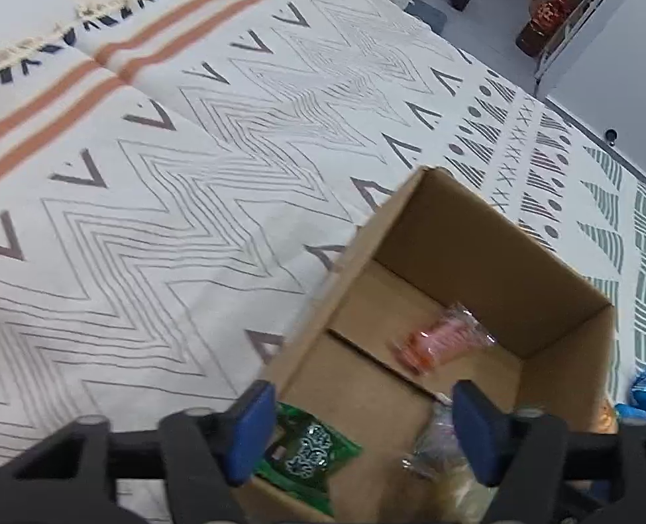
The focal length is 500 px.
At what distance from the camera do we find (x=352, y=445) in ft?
0.84

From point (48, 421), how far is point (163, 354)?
0.258ft

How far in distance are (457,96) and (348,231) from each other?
28.7 centimetres

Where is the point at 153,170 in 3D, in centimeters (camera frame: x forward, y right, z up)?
(34.6, -12.6, 6.8)

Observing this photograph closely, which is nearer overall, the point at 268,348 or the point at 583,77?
the point at 268,348

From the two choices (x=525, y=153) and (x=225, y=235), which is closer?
(x=225, y=235)

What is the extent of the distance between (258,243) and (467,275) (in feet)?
0.47

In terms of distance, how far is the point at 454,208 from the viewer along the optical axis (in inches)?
11.43

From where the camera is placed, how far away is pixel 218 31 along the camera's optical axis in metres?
0.47

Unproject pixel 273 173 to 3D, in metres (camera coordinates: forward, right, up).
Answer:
(0.377, -0.039, 0.068)

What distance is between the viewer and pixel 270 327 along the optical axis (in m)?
0.30

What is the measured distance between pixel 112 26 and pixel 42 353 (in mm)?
340

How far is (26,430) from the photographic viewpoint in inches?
8.68

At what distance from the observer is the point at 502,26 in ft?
5.97

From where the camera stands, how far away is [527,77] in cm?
163.8

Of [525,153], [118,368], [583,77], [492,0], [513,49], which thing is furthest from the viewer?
[492,0]

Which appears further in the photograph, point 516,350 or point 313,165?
point 313,165

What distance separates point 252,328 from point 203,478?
0.735 ft

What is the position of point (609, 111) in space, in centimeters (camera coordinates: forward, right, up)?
(139.6, 95.2, 51.6)

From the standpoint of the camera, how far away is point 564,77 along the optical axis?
140.6cm

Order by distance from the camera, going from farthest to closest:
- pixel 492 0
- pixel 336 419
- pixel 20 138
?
pixel 492 0 → pixel 20 138 → pixel 336 419

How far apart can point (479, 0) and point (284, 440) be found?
220.2 centimetres

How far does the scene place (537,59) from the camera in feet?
5.72
